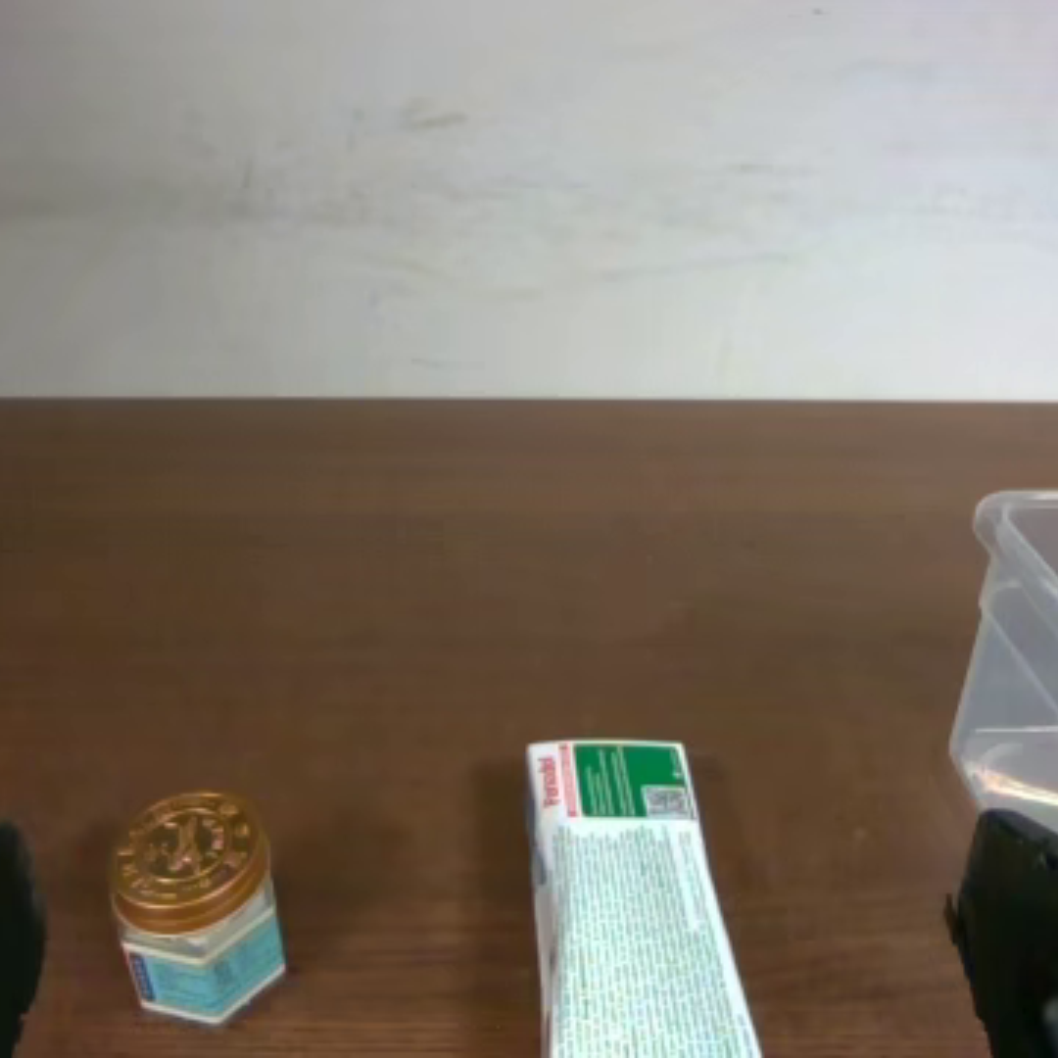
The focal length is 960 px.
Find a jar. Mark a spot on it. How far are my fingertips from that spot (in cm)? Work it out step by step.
Where the fingertips would meet: at (497, 869), depth: about 9.5 cm
Jar: at (195, 900), depth: about 23.7 cm
Ahead = object depth - fingertip depth = 23.7 - 9.5 = 14.2 cm
Right of the fingertips: about -7.7 cm
Down from the fingertips: about 5.8 cm
Total distance = sqrt(ahead^2 + right^2 + down^2) = sqrt(14.2^2 + (-7.7)^2 + 5.8^2) = 17.2 cm
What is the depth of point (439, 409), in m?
0.618
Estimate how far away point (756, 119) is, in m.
0.546
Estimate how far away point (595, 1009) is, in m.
0.230
